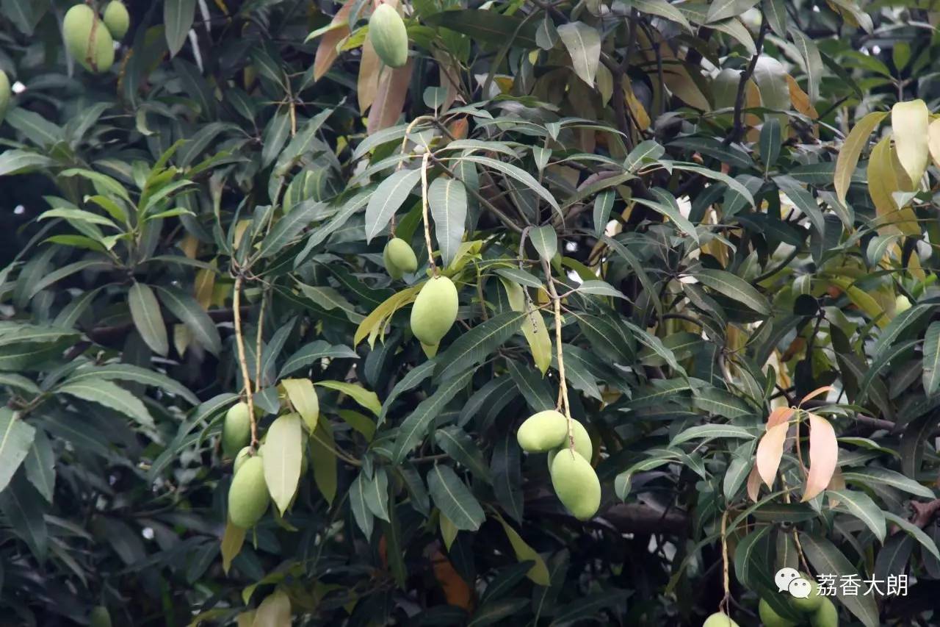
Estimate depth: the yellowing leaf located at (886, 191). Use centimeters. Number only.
271.4
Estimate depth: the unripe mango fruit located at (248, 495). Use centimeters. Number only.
248.0
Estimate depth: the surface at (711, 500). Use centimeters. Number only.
261.4
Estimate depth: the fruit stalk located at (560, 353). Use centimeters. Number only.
232.8
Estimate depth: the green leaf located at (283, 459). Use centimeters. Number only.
250.5
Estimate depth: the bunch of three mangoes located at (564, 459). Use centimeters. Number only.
226.7
